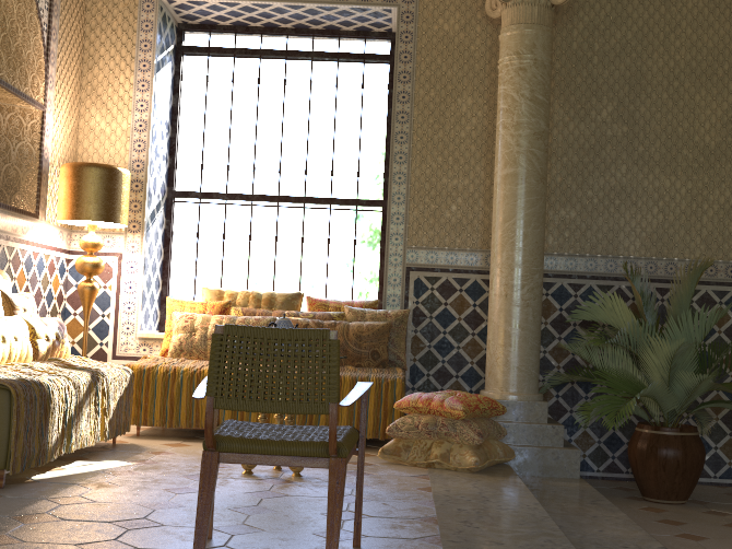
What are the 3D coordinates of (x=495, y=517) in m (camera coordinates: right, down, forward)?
(0.87, 1.63, 6.45)

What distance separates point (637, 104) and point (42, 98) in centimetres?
661

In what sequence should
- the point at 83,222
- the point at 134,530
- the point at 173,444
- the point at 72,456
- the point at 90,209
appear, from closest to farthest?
the point at 134,530
the point at 72,456
the point at 173,444
the point at 90,209
the point at 83,222

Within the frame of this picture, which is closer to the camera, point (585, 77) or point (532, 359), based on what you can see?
point (532, 359)

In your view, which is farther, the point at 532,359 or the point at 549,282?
the point at 549,282

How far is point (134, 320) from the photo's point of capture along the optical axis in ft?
36.8

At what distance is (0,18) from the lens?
9106mm

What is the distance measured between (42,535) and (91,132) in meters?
6.95

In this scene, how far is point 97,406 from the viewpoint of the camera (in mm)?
8177

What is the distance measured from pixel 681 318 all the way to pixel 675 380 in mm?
905

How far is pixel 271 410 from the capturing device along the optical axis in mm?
4686

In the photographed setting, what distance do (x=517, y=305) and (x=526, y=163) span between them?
1508 millimetres

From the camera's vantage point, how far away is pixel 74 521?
5.73 metres

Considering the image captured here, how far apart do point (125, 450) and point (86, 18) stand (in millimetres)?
5412

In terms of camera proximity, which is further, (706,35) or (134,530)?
(706,35)

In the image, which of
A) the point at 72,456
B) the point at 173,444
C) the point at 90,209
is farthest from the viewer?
the point at 90,209

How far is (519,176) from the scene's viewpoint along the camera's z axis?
1023cm

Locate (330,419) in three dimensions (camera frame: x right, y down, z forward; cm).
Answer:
(-17, 70, 469)

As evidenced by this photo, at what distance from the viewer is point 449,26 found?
11.3 metres

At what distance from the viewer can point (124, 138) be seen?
11358 mm

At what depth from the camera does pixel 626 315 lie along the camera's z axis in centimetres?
979

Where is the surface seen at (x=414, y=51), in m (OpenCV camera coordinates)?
(0.57, -2.59, 11.28)

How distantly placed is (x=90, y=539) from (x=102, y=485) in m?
1.76
